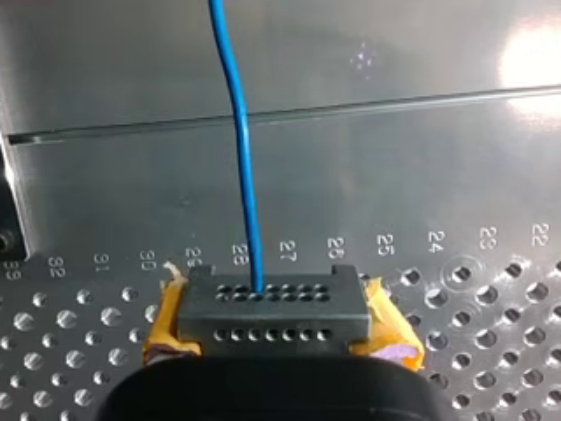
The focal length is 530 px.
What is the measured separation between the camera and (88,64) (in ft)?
0.67

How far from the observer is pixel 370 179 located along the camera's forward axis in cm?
21.1

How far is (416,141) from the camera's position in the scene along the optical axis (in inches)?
8.14

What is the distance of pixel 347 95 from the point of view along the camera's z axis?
203 millimetres

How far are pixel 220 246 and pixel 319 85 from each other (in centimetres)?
7.7

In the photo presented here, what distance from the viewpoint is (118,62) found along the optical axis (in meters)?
0.20

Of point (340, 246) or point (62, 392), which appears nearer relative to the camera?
point (340, 246)

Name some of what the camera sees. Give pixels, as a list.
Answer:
- blue cable [244, 158]

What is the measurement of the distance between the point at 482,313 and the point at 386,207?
62 millimetres

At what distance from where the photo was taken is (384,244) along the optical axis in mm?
218

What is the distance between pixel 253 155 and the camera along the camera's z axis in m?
0.21

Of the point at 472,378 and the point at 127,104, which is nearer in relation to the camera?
the point at 127,104

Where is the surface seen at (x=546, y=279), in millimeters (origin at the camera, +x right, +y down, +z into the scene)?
(108, 28, 219)

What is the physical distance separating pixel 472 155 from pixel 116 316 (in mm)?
164

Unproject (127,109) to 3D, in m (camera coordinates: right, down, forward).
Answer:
(-0.060, -0.040, 0.207)

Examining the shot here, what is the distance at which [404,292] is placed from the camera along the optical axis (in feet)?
0.73

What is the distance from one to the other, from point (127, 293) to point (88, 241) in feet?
0.09
